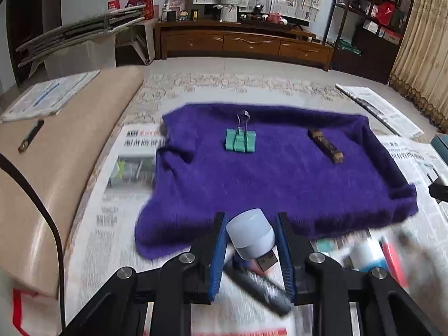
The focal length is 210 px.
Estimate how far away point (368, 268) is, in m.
0.166
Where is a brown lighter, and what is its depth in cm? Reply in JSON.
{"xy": [325, 145], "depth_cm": 32.0}
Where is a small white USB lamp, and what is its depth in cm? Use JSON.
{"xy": [252, 235], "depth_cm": 10.2}
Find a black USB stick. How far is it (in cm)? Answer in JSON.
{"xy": [258, 290], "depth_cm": 16.4}
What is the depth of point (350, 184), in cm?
27.9
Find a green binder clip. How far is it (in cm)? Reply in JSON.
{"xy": [241, 140], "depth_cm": 29.4}
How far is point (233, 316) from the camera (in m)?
0.151
